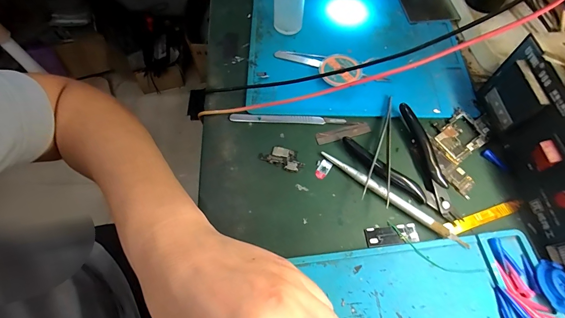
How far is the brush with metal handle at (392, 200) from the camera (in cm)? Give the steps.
Edges: (321, 152), (468, 247)
True size across the line of sight ≈ 15.7 cm
Size in the image = √((468 − 321)² + (247 − 152)²) = 175 px
Focal length ≈ 300 px
Depth = focal length × true size / size in the image = 300 × 15.7 / 175 = 26.9 cm
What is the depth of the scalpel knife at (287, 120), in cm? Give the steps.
Edges: (228, 117), (347, 121)
True size across the line of sight ≈ 12.3 cm
Size in the image = √((347 − 228)² + (121 − 117)²) = 119 px
Depth = focal length × true size / size in the image = 300 × 12.3 / 119 = 31.0 cm
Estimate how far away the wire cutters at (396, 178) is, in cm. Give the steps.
Edges: (342, 139), (458, 218)
True size across the line of sight ≈ 13.3 cm
Size in the image = √((458 − 342)² + (218 − 139)²) = 140 px
Depth = focal length × true size / size in the image = 300 × 13.3 / 140 = 28.5 cm
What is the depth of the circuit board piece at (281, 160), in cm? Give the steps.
Edges: (259, 153), (298, 170)
True size across the line of sight ≈ 4.1 cm
Size in the image = √((298 − 259)² + (170 − 153)²) = 43 px
Depth = focal length × true size / size in the image = 300 × 4.1 / 43 = 28.6 cm
